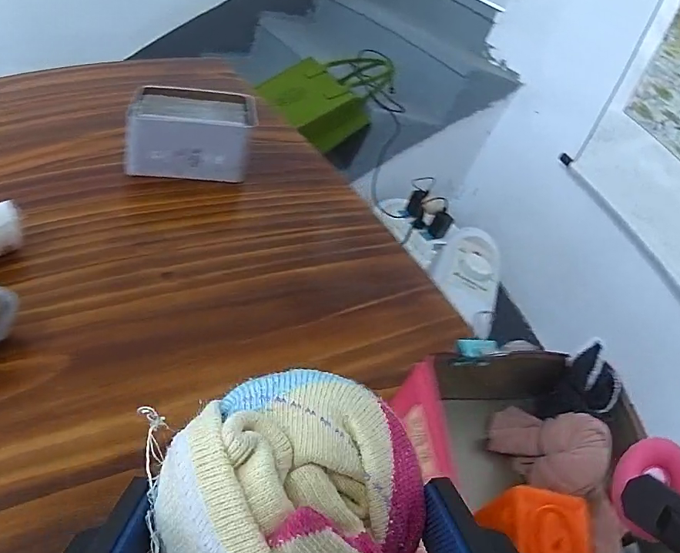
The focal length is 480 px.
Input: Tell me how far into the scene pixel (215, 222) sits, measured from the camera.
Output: About 0.375 m.
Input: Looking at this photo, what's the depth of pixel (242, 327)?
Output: About 0.304 m.
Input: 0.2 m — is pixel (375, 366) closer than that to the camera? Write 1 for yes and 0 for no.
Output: 0
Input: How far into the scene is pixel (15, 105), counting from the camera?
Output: About 0.446 m.
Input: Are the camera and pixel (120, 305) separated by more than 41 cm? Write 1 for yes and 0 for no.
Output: 0
